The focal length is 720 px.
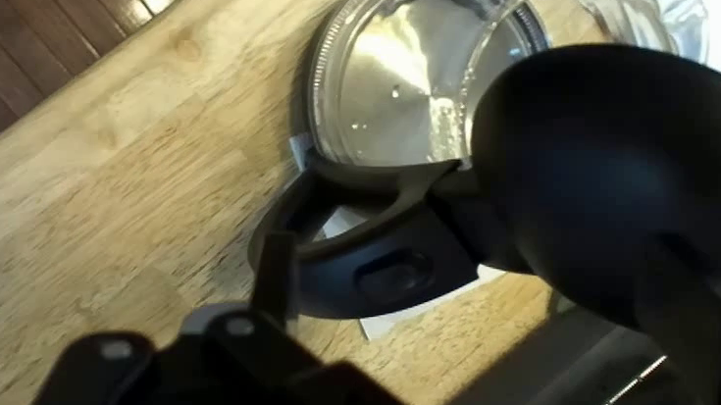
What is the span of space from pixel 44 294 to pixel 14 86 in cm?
90.8

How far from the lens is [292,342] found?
114 millimetres

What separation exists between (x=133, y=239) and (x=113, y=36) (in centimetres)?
90.2

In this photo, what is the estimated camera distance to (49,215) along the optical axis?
0.401m

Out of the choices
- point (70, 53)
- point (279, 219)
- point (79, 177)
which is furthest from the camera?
point (70, 53)

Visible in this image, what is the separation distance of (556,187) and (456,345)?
31.1 cm

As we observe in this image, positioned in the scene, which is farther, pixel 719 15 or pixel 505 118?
pixel 719 15

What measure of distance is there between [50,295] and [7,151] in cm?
8.6

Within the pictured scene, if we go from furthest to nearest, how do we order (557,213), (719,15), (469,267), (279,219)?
(719,15), (279,219), (469,267), (557,213)

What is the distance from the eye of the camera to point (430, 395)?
50.4cm

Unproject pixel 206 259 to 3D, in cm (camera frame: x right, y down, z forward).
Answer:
(-9.3, 3.4, 43.4)

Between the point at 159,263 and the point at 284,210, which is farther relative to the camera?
the point at 159,263

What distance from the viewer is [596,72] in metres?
0.206

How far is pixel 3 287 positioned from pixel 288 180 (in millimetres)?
173

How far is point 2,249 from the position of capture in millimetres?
397

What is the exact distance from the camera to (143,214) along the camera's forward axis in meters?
0.416

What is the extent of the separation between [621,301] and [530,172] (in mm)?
45

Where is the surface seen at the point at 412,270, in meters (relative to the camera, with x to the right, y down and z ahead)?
(0.019, 0.026, 0.275)

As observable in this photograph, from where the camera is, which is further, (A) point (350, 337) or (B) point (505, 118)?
(A) point (350, 337)

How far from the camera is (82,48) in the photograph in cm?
120.5

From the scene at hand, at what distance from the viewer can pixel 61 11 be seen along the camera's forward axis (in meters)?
1.182

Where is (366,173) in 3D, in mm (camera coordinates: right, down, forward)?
(3, -14, 339)

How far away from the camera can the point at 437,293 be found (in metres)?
0.282
